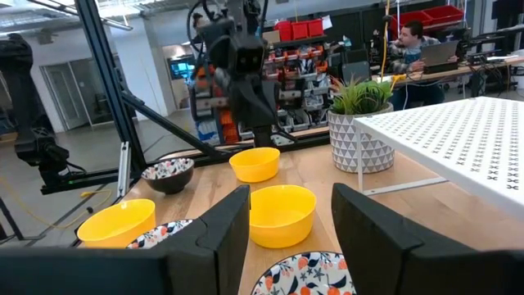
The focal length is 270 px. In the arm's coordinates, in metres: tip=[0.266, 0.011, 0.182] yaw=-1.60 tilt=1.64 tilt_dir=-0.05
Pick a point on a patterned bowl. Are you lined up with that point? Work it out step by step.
Patterned bowl: at (312, 273)
Going straight down, the gripper lands: below the image
Error right in the image: about 0.011 m
Error up in the image: about 0.122 m
Image right, in the arm's axes = (cos(yaw), sin(yaw)) = (cos(-1.60), sin(-1.60)) = (-0.029, -1.000)
Image up, in the arm's axes = (-sin(yaw), cos(yaw)) = (1.000, -0.029)
Move = error right * image right + error up * image up = 0.011 * (-0.029, -1.000) + 0.122 * (1.000, -0.029) = (0.122, -0.015) m
Goal = tip + move = (0.266, 0.011) + (0.122, -0.015) = (0.388, -0.004) m
Distance to move = sqrt(0.122^2 + (-0.015)^2) = 0.123 m
Lined up (within 0.02 m)? 0.123 >= 0.02, so no
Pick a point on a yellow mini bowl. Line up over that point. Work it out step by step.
Yellow mini bowl: at (282, 203)
Going straight down, the gripper lands: below the image
Error right in the image: about -0.008 m
Error up in the image: about 0.303 m
Image right, in the arm's axes = (cos(yaw), sin(yaw)) = (cos(-1.60), sin(-1.60)) = (-0.029, -1.000)
Image up, in the arm's axes = (-sin(yaw), cos(yaw)) = (1.000, -0.029)
Move = error right * image right + error up * image up = -0.008 * (-0.029, -1.000) + 0.303 * (1.000, -0.029) = (0.303, -0.001) m
Goal = tip + move = (0.266, 0.011) + (0.303, -0.001) = (0.569, 0.010) m
Distance to move = sqrt(0.303^2 + (-0.001)^2) = 0.303 m
Lined up already (within 0.02 m)? 0.303 >= 0.02, so no
